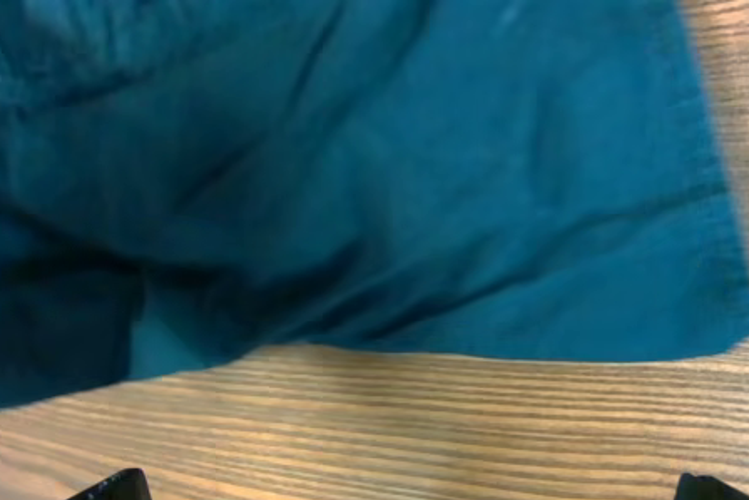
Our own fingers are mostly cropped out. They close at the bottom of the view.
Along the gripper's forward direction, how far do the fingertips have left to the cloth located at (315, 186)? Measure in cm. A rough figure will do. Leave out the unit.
18
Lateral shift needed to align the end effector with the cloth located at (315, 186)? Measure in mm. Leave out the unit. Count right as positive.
-52
